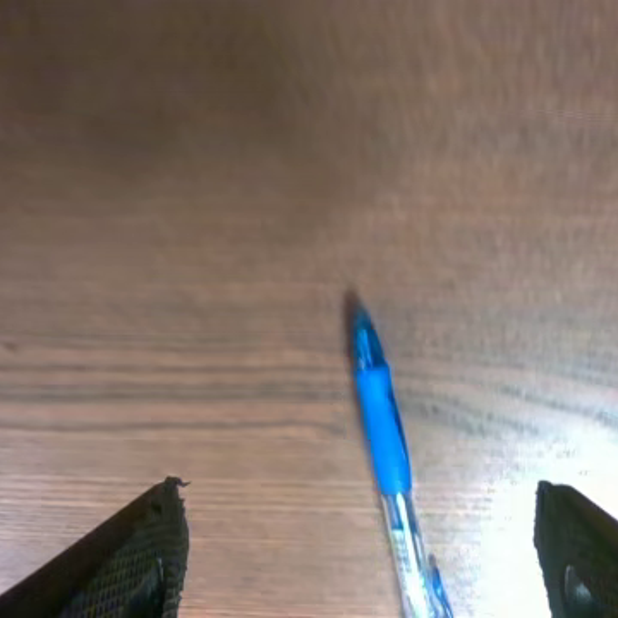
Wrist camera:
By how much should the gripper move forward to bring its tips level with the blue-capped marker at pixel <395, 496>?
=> 0.066 meters
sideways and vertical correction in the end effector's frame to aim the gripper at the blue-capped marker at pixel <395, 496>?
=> right by 0.009 meters; down by 0.059 meters
